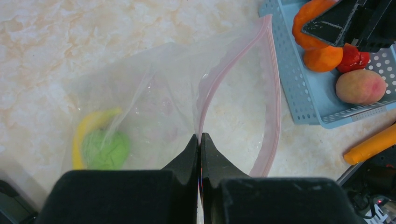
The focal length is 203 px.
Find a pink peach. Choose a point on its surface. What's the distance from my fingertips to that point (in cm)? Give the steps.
Where the fingertips would meet: pixel (201, 138), depth ≈ 14.9 cm
Pink peach: pixel (361, 86), depth ≈ 39.1 cm
Ahead = object depth - fingertip depth = 39.1 - 14.9 = 24.2 cm
Right of the fingertips ≈ 31.4 cm
Down from the fingertips ≈ -6.9 cm
Straight-line distance = √(ahead² + right² + down²) = √(24.2² + 31.4² + (-6.9)²) = 40.2 cm
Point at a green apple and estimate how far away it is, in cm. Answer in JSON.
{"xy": [104, 150], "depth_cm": 35.3}
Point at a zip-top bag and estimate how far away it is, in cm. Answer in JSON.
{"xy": [154, 103], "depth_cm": 38.3}
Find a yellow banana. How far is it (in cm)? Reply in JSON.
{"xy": [86, 128], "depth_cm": 35.5}
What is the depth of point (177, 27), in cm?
41.3
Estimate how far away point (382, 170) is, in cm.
40.4
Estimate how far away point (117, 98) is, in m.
0.375
